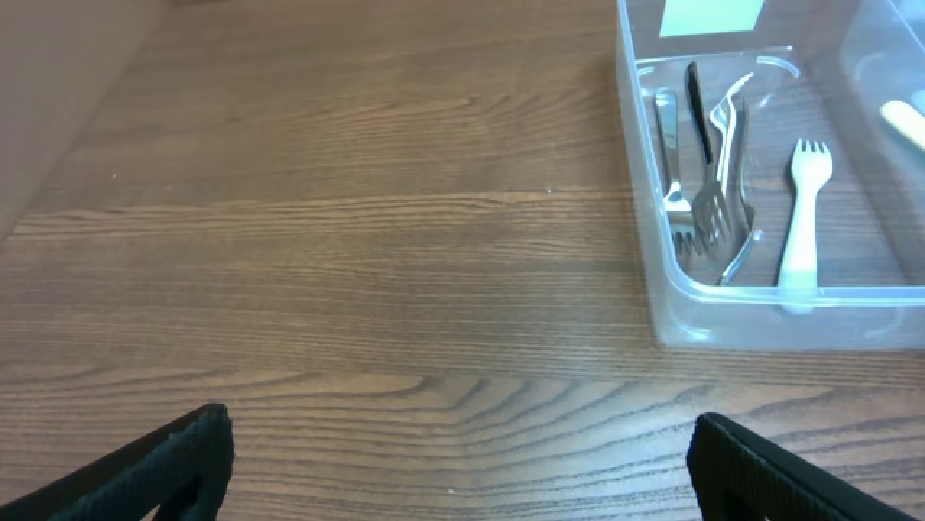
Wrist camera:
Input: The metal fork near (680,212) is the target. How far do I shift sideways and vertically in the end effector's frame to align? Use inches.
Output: Right: 6.5 inches and down: 2.0 inches
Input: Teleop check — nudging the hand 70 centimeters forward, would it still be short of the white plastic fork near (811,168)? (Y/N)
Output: N
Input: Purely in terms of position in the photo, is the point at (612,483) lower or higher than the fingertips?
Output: Lower
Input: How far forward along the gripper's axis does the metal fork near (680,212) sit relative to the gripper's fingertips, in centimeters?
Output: Roughly 26.6 centimeters
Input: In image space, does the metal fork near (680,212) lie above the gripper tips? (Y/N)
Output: Y
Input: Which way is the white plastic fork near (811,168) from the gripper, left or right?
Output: Right
